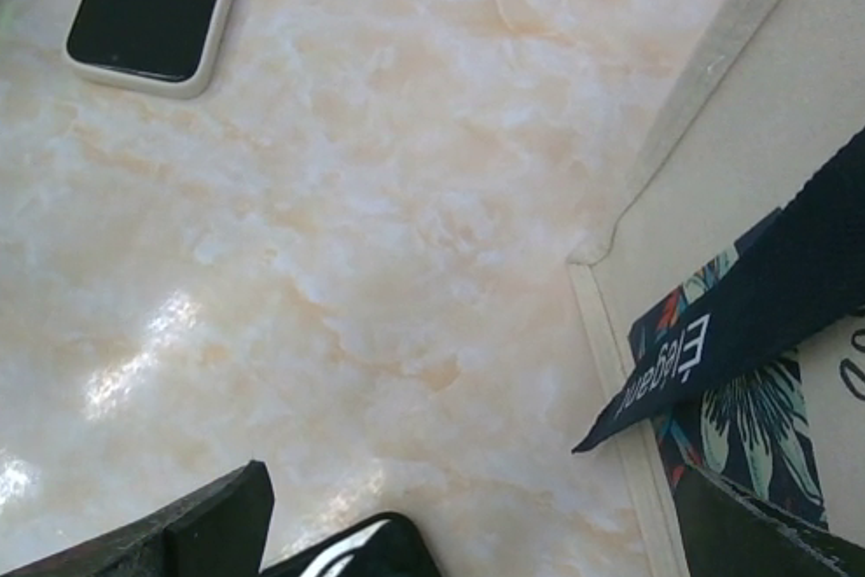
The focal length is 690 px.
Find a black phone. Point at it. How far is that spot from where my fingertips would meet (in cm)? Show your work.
Where the fingertips would meet: at (473, 485), depth ≈ 14.9 cm
Black phone: at (147, 27), depth ≈ 35.7 cm
Forward = object depth - fingertip depth = 35.7 - 14.9 = 20.8 cm
Right of the fingertips ≈ -17.7 cm
Down from the fingertips ≈ -21.2 cm
Total distance = sqrt(forward^2 + right^2 + down^2) = sqrt(20.8^2 + (-17.7)^2 + (-21.2)^2) = 34.6 cm
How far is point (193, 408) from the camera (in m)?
0.328
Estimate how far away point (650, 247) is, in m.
0.266
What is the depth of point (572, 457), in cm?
33.0
